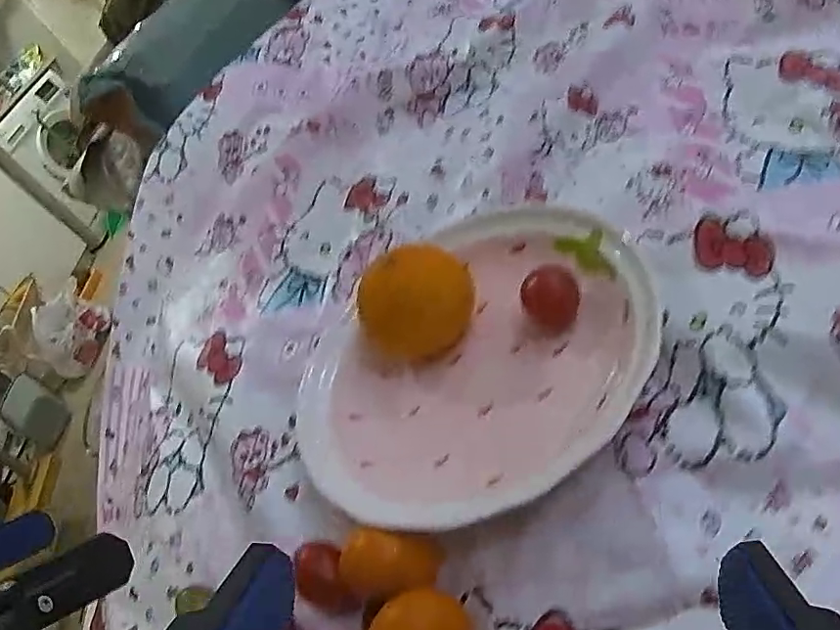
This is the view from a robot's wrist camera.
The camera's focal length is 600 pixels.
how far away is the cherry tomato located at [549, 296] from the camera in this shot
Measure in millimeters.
300 mm

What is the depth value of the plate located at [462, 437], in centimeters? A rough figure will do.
30 cm

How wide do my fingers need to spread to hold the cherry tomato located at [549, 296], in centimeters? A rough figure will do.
3 cm

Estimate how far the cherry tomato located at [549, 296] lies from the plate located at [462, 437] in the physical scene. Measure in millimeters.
82 mm

